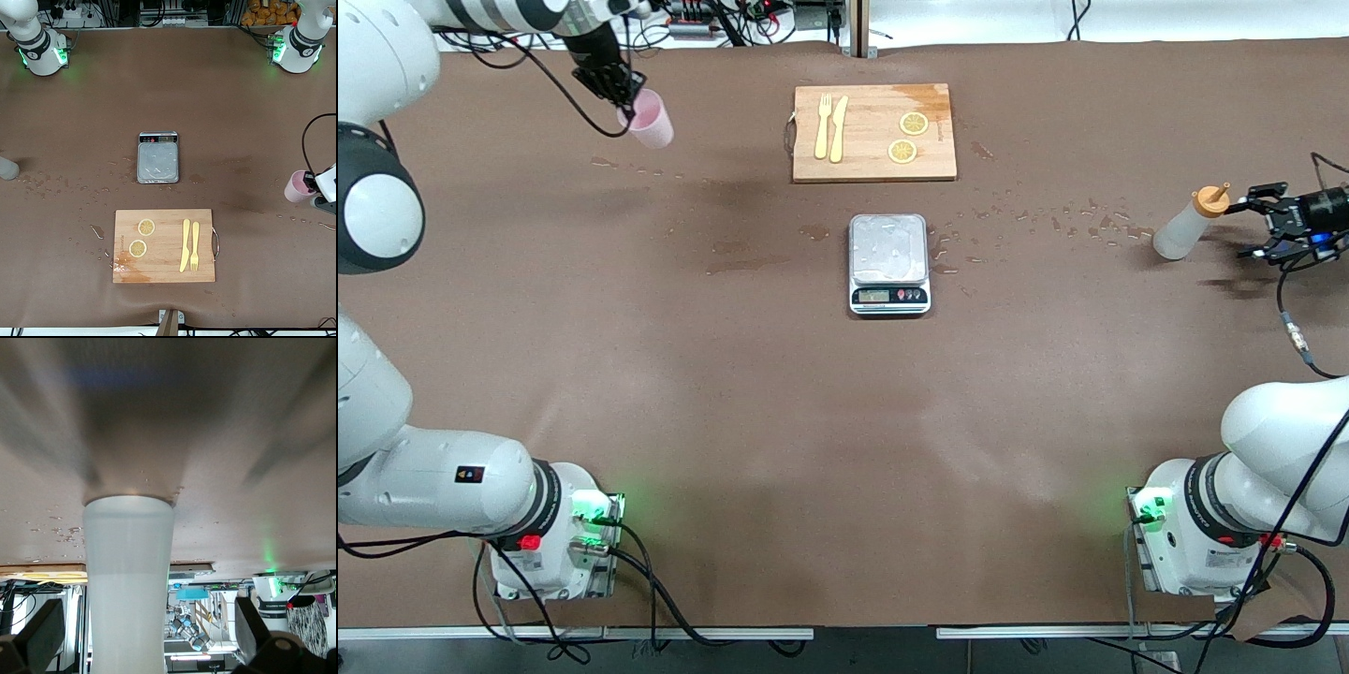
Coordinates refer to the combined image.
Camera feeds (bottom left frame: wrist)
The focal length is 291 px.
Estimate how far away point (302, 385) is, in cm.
9.6
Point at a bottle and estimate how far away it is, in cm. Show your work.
Position in the image: (129, 569)
Edges: (88, 584), (166, 584)
Apparent span = 166 − 88 = 78 px
Actual span ≈ 5.5 cm
Depth = focal length × actual span ÷ apparent span = 291 × 5.5 ÷ 78 = 20.5 cm
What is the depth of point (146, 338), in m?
0.08
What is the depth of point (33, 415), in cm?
10.7
